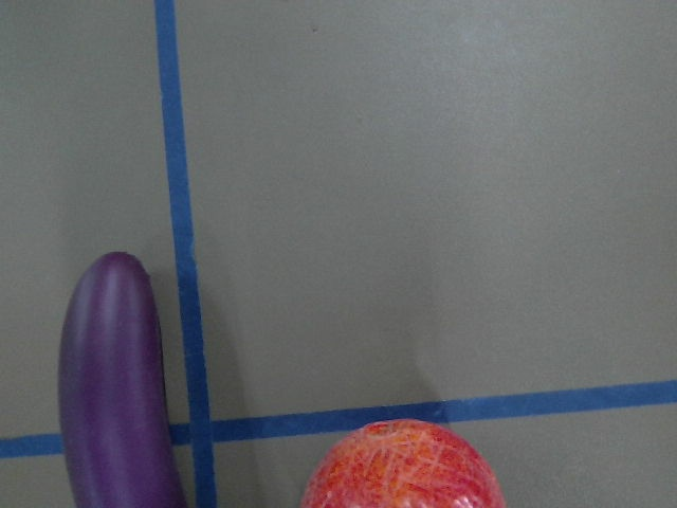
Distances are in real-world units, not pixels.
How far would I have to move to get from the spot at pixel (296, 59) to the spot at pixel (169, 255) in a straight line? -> 11.4 centimeters
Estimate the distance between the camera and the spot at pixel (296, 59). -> 23.8 centimeters
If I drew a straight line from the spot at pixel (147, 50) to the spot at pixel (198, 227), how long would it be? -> 9.4 centimeters
